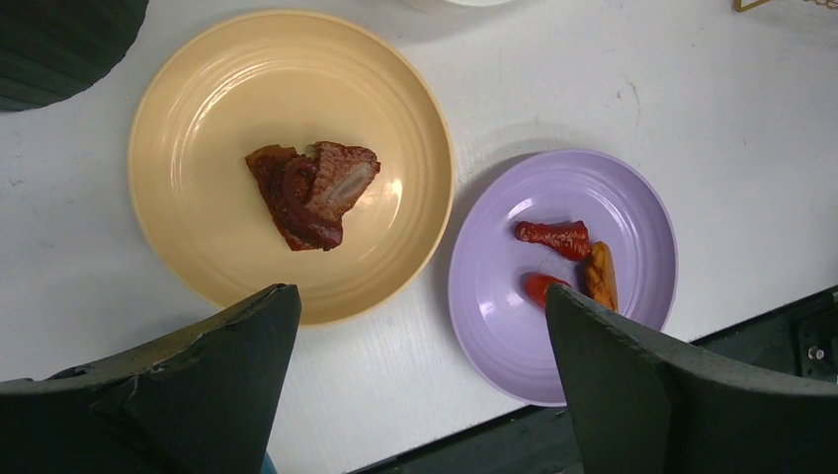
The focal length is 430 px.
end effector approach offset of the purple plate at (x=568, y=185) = 17.0 cm
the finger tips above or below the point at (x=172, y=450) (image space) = above
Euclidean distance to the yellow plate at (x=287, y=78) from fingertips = 20.3 cm
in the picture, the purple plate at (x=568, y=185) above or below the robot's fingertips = above
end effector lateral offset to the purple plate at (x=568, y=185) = right 11.4 cm
